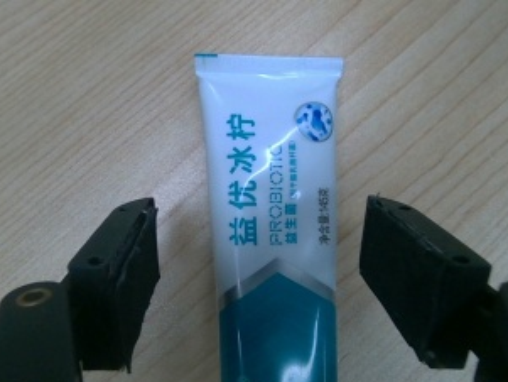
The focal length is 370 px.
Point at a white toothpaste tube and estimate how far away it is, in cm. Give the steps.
Pixel: (269, 95)
Endpoints: (213, 229), (335, 229)
Size in the image = 335 - 213 = 122 px
Physical size ≈ 3.5 cm
Depth = focal length · physical size / size in the image = 370 · 3.5 / 122 = 10.6 cm
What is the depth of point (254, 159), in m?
0.105
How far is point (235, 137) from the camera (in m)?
0.107
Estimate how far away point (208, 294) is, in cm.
12.1
